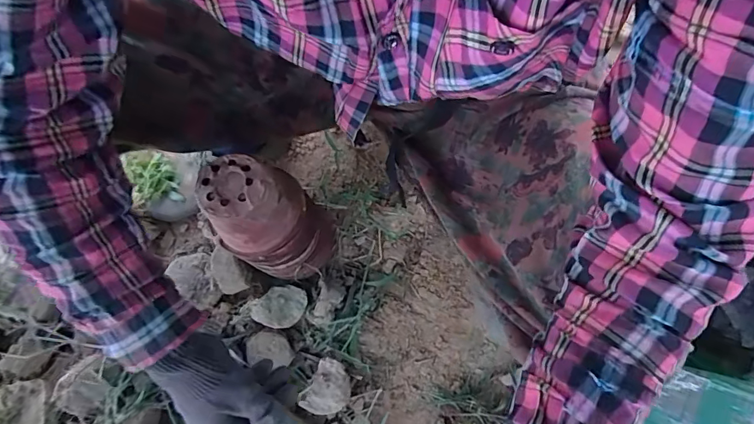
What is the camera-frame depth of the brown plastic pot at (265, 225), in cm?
52.9
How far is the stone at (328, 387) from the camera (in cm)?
57.4
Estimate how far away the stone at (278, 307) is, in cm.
58.3
